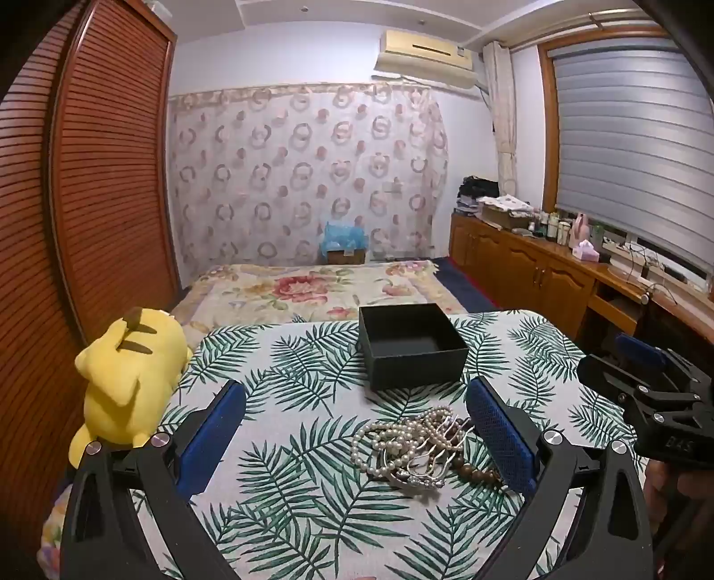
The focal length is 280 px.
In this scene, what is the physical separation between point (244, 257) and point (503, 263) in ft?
6.522

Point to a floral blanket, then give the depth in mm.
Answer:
(313,286), 1329 mm

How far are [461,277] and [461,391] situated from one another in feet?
3.931

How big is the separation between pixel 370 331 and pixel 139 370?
1.656ft

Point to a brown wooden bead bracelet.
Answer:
(480, 473)

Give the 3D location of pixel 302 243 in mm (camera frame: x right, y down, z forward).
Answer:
(-444, -490, 2185)

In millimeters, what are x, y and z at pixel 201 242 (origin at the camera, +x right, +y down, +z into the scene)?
(-1296, -507, 1988)

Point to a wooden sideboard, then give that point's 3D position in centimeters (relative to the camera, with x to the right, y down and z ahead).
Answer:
(536, 263), at (107.4, -23.8, 137.6)

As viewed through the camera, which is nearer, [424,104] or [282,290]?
[282,290]

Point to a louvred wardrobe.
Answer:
(98, 179)

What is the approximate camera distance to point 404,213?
7.200 feet

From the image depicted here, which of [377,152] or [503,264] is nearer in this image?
[503,264]

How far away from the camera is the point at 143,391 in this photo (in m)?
0.427

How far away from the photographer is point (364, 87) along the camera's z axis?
5.551 feet

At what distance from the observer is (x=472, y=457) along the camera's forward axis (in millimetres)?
240

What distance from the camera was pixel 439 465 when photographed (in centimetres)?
23.4

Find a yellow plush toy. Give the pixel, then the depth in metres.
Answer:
(130, 379), 0.398 metres

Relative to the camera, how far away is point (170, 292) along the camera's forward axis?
1113mm

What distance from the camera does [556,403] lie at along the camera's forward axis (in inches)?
11.40

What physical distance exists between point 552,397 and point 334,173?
6.904 ft

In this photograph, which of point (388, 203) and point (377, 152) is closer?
point (377, 152)

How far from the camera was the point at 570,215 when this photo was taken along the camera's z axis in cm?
147.1
